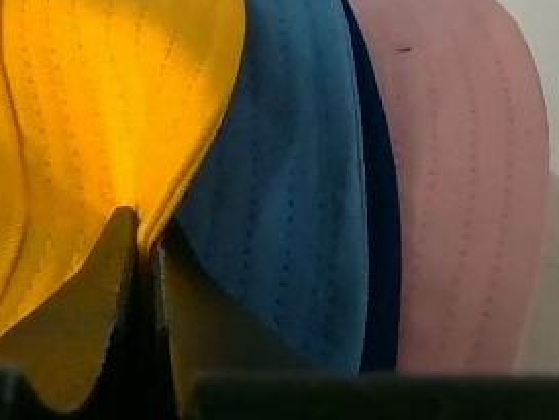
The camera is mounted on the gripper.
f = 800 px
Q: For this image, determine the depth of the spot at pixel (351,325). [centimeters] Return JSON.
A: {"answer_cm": 15.0}
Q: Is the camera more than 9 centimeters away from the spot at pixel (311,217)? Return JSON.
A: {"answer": true}
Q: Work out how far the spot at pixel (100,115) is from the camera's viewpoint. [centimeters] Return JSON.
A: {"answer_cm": 16.5}
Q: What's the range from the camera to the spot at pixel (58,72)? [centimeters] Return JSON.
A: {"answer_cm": 17.1}
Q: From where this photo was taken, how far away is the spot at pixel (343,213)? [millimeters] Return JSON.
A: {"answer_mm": 156}
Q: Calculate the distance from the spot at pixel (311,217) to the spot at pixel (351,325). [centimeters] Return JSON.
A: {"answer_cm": 2.1}
